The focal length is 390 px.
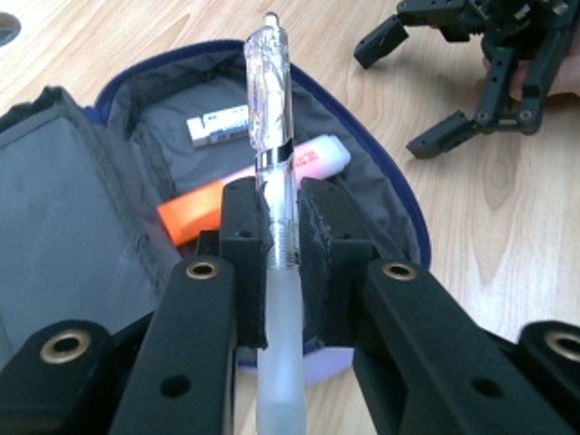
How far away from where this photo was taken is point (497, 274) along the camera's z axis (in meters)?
0.25

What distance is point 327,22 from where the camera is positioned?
0.36 metres

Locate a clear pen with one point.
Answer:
[274, 173]

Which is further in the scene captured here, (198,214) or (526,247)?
(526,247)

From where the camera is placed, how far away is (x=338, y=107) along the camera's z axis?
0.26 meters

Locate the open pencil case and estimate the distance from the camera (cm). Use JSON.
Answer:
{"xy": [51, 218], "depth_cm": 19.4}

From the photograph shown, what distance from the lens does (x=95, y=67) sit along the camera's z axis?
29.5 cm

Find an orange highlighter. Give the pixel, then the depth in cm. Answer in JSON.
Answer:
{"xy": [193, 216], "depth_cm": 20.9}

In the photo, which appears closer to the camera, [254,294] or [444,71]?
[254,294]

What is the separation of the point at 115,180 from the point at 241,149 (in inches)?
3.43

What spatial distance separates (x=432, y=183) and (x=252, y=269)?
0.742 ft

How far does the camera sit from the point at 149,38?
0.32m

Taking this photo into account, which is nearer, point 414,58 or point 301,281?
point 301,281

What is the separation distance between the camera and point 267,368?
0.280 feet

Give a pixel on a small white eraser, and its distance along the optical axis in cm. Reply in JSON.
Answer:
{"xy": [218, 125], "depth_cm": 25.6}

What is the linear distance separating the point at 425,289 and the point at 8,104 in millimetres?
315

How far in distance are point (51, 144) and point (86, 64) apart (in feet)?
0.39

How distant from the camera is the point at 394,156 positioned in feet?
0.94

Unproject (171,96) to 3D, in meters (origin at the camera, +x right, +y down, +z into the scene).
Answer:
(-0.086, -0.087, 0.275)

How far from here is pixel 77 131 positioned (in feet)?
0.70

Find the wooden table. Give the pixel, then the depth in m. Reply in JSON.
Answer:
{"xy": [541, 236], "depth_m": 0.270}

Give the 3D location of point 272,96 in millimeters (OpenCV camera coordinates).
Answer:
(-5, -36, 118)
